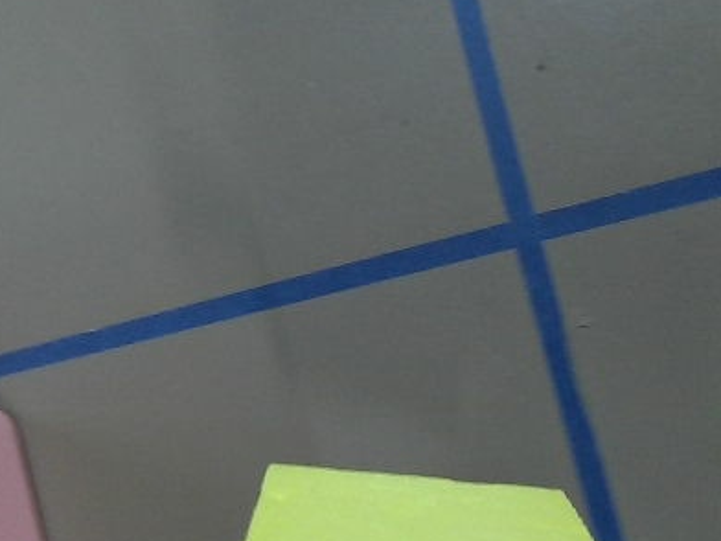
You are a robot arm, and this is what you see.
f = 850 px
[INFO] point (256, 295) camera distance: 37.2 centimeters
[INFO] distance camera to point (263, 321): 37.1 centimeters
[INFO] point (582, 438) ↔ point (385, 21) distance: 18.6 centimeters
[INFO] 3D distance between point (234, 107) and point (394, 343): 12.6 centimeters
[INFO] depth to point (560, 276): 33.2 centimeters
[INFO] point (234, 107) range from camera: 37.5 centimeters
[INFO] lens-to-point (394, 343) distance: 35.4 centimeters
